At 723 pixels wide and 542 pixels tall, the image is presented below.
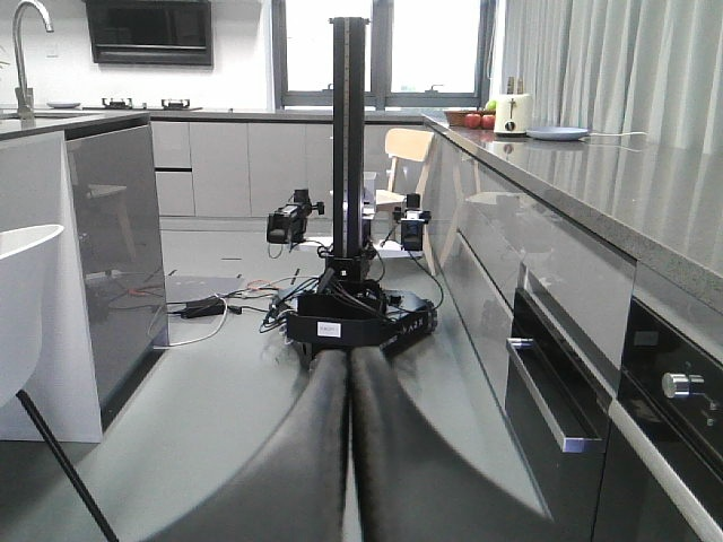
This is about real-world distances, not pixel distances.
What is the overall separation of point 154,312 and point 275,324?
1.547 ft

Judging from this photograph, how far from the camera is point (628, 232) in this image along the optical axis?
825mm

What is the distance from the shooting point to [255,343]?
2.266 metres

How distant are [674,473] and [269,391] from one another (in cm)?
141.8

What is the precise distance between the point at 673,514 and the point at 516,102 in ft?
5.617

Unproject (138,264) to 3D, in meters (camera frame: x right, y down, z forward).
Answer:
(-0.722, 0.060, 1.944)

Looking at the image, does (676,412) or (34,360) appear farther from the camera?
(34,360)

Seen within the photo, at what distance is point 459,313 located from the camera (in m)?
2.452

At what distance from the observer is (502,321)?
5.487ft

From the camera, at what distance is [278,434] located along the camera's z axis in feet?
0.273

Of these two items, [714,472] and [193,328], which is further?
[193,328]

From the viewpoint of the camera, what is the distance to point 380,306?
2.065 metres

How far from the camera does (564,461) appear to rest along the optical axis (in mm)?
1158

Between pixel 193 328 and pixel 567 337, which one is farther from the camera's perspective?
pixel 193 328

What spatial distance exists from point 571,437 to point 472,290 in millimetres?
1117

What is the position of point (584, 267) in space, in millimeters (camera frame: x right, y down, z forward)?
(426, 35, 1011)

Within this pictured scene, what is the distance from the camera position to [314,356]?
6.556 feet

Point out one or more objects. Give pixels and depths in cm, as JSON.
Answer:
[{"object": "tall mast", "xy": [349, 136], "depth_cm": 196.7}, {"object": "floor", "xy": [202, 396], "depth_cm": 188.7}, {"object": "cabinet fronts", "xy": [582, 282], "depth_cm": 102.6}]
